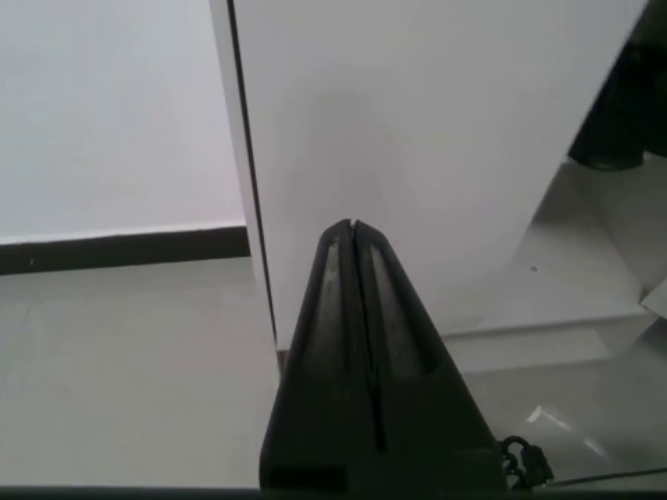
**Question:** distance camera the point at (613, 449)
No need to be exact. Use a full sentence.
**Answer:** From the lens, the point at (613, 449) is about 0.51 metres away.

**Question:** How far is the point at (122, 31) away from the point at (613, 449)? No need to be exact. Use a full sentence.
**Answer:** As the crow flies, the point at (122, 31) to the point at (613, 449) is 0.66 metres.

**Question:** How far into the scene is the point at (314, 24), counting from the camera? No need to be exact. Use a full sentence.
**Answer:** Relative to the camera, the point at (314, 24) sits at a depth of 0.21 metres.

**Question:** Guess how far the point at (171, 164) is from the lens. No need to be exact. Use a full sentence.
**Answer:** Along the camera's viewing axis, the point at (171, 164) is 0.50 metres out.

